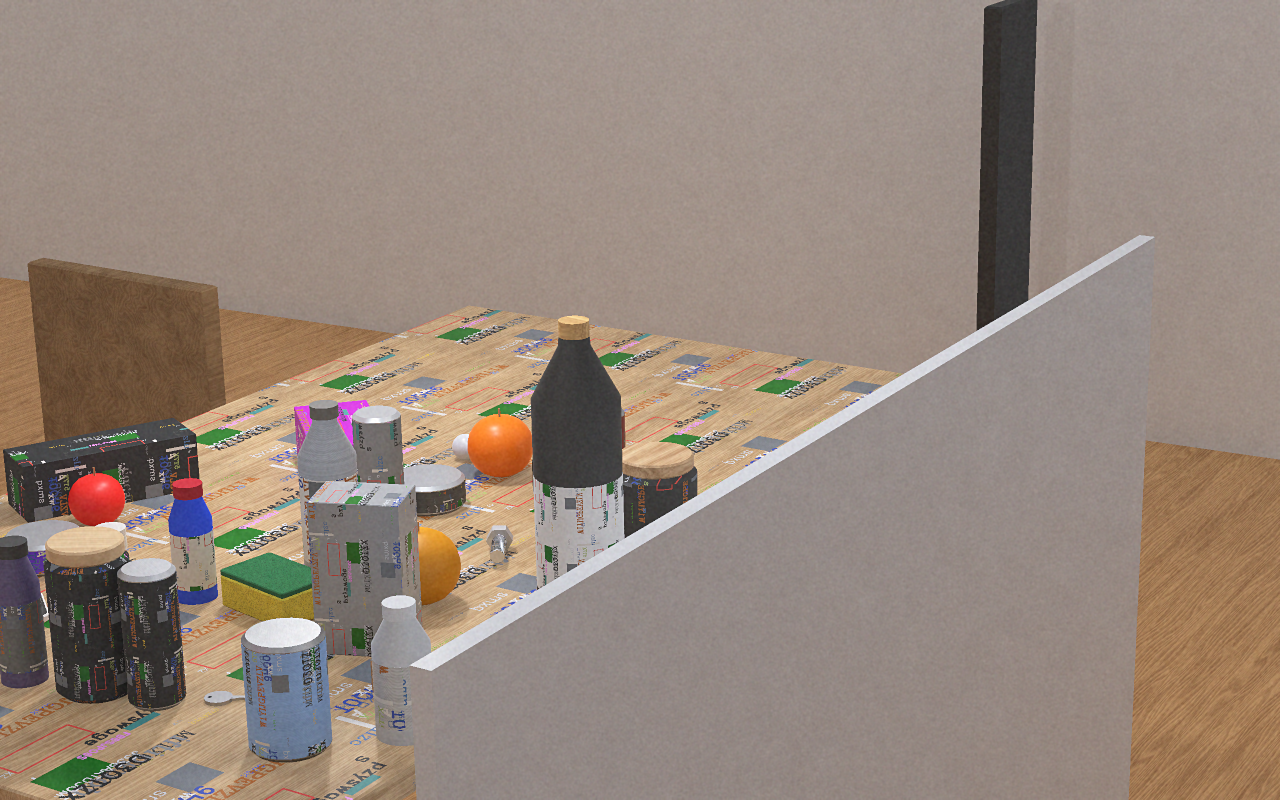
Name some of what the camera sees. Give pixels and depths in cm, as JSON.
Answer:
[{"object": "jar", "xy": [86, 613], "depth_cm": 223.1}, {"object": "sponge", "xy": [268, 588], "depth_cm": 242.1}]

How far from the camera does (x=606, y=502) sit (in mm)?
2360

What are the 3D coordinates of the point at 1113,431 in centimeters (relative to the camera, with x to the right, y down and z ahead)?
(57.3, 3.8, 294.6)

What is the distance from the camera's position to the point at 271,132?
6.259 meters

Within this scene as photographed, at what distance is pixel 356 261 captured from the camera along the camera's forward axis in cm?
624.3

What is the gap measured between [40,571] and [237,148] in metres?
3.876

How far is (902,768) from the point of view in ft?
8.369

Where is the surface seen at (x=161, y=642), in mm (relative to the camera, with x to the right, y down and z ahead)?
(-437, 222, 2225)

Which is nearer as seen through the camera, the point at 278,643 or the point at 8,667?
the point at 278,643

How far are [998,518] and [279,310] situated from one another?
3987mm

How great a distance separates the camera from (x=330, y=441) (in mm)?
2514

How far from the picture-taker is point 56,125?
6.606m

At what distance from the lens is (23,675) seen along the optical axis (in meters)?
2.297

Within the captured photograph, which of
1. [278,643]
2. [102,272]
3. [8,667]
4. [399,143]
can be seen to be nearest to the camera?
[278,643]

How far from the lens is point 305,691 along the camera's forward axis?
2122 mm

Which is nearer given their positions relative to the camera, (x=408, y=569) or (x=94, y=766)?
(x=94, y=766)

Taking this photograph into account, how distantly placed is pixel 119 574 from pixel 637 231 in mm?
3668

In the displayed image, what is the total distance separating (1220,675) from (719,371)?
4.545ft
